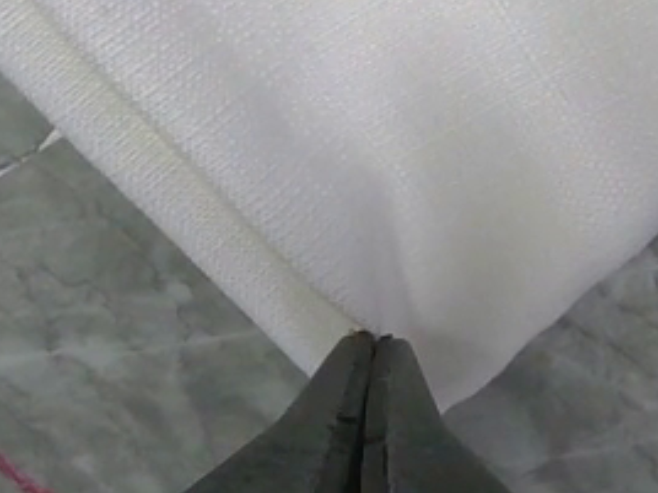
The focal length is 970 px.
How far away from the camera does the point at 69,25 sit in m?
0.138

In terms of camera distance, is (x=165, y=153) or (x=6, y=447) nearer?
(x=165, y=153)

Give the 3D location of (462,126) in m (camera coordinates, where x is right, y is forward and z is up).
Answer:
(0.020, 0.146, 0.018)

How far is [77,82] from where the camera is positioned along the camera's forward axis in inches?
5.67

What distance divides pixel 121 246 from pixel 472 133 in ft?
0.203

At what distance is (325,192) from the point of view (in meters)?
0.147

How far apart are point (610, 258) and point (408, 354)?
4.0cm

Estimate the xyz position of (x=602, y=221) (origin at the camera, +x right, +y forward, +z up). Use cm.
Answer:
(4.3, 14.9, 0.4)

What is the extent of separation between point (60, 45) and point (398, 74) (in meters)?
0.049

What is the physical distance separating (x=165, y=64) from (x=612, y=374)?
98mm

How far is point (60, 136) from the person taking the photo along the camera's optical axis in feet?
0.522

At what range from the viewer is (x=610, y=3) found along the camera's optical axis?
0.463ft

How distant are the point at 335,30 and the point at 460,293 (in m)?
0.045

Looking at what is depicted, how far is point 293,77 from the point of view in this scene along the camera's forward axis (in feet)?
0.471

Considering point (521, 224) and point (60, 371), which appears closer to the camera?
point (521, 224)

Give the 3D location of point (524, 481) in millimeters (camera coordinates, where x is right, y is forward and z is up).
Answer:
(37, 183, -45)

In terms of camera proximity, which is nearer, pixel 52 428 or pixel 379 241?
pixel 379 241

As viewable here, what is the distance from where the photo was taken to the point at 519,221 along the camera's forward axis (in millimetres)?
149

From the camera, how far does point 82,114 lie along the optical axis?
146 millimetres

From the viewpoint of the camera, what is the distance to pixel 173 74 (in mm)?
141

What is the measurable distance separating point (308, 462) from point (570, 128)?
75mm
